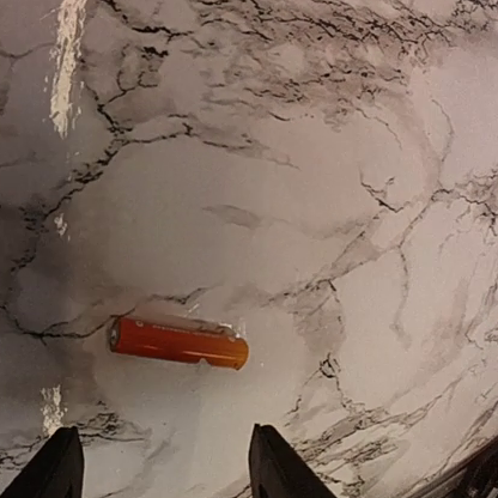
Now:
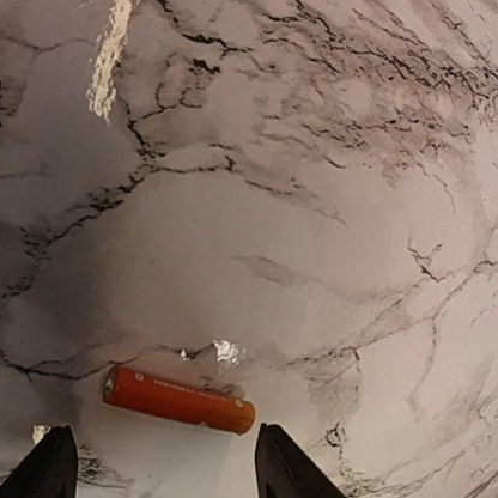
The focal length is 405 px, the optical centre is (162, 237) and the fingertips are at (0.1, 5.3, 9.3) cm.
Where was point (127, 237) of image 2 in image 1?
[110, 203]
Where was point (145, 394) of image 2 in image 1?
[147, 340]
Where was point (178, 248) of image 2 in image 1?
[155, 206]
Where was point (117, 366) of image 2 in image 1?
[119, 319]
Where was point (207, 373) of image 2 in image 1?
[199, 316]
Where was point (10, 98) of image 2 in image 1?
out of view
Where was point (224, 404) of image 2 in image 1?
[219, 341]
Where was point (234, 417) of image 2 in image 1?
[229, 354]
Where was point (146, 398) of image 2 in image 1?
[148, 343]
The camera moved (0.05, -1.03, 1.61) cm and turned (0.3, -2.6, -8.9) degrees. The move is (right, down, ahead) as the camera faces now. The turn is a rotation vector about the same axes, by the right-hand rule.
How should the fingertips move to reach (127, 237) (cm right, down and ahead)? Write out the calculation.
In image 1: (110, 203)
Lens distortion: small
Corrected for the turn = (110, 203) rotated by (-0.3, 2.6, 8.9) degrees = (134, 199)
Disparity in y = 199 − 237 = -38 px
Pixels from centre = 199 − 237 = -38 px
Depth = (focal length × move down − pixels from centre × move ahead) ÷ disparity = (405 × (-1.03) − (-38) × 1.61) ÷ (-38) = (-417.15 − (-61.18)) ÷ (-38) = -355.97 ÷ (-38) = 9.4 cm
Right of the camera = (x − centre x) × depth ÷ focal length = (127 − 162) × 9.4 ÷ 405 = -0.8 cm
Down from the camera = (y − centre y) × depth ÷ focal length = (237 − 237) × 9.4 ÷ 405 = 0.0 cm
From the fingertips = (right, down, depth) − fingertips = (-0.8, 0.0, 9.4) − (0.1, 5.3, 9.3) = (-0.9, -5.3, 0.1) cm
Between the fingers? no
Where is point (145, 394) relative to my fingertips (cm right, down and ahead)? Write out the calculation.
In image 1: (147, 340)
Lens distortion: too large to triangulate
Estimated depth ≈ 9.4 cm
Right of the camera ≈ -0.4 cm
Down from the camera ≈ 3.9 cm
From the fingertips = (right, down, depth) − fingertips = (-0.4, 3.9, 9.4) − (0.1, 5.3, 9.3) = (-0.5, -1.4, 0.1) cm
Between the fingers? maybe
